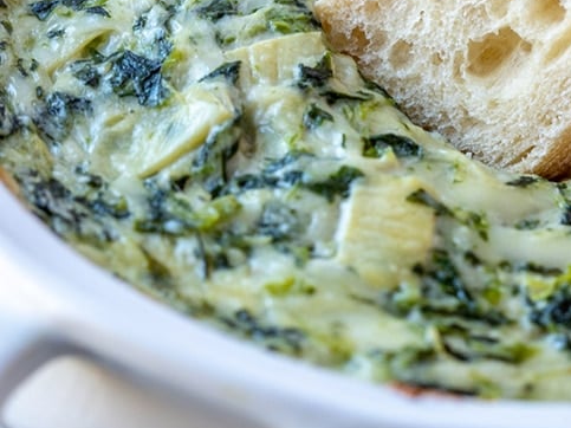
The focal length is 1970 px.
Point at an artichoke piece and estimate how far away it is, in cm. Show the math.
Position in the image: (384, 228)
Endpoints: (369, 284), (398, 176)
Size in pixels = √((398 − 369)² + (284 − 176)²) = 112 px
Actual size ≈ 1.5 cm
Distance from the camera = focal length × actual size ÷ size in pixels = 1970 × 1.5 ÷ 112 = 26.4 cm
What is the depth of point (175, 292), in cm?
25.9
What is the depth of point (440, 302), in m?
0.261
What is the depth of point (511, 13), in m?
0.295
